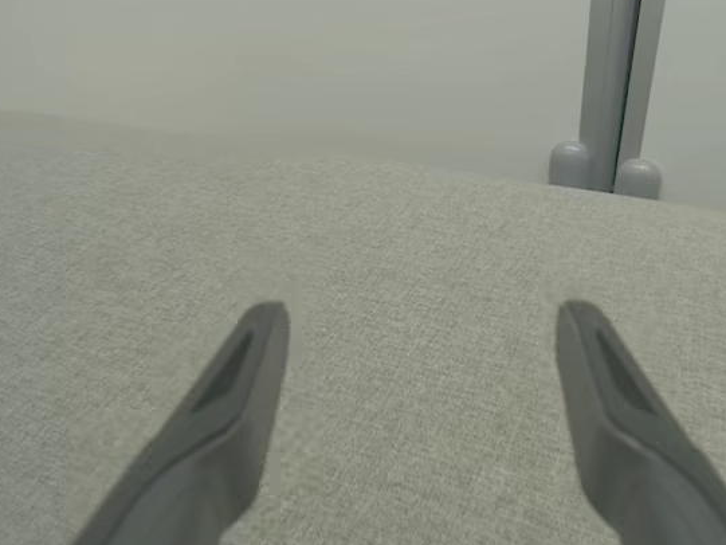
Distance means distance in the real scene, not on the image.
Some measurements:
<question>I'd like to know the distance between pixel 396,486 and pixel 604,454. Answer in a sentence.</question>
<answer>The 3D distance between pixel 396,486 and pixel 604,454 comes to 10.4 cm.</answer>
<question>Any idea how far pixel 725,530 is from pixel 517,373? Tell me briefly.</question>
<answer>Straight-line distance, pixel 725,530 to pixel 517,373: 14.2 cm.</answer>
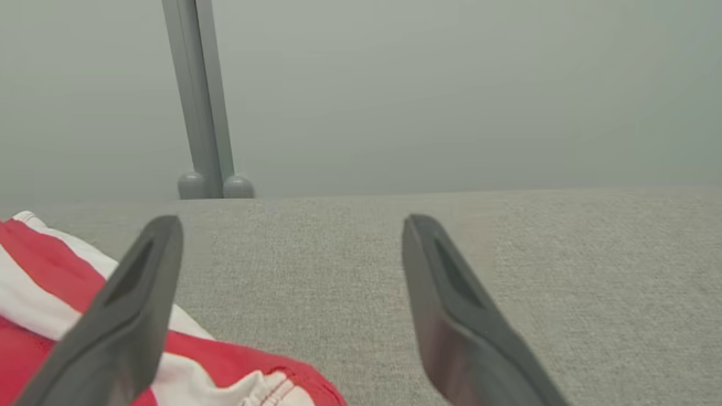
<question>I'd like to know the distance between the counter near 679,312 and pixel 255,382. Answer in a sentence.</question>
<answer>The 3D distance between the counter near 679,312 and pixel 255,382 comes to 21.8 cm.</answer>
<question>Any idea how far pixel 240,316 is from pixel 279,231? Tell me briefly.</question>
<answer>Straight-line distance, pixel 240,316 to pixel 279,231: 9.3 cm.</answer>
